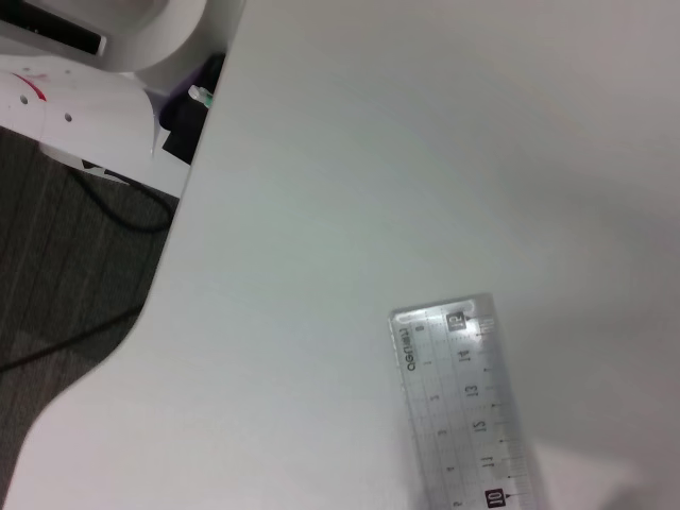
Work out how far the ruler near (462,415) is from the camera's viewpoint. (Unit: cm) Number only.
18.8
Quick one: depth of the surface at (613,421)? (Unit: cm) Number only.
18.3
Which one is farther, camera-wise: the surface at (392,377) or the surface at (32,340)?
surface at (32,340)
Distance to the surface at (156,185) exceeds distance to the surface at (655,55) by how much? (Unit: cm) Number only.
58.2
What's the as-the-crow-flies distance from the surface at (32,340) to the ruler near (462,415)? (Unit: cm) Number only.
109.3
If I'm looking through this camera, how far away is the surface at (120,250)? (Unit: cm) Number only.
107.0
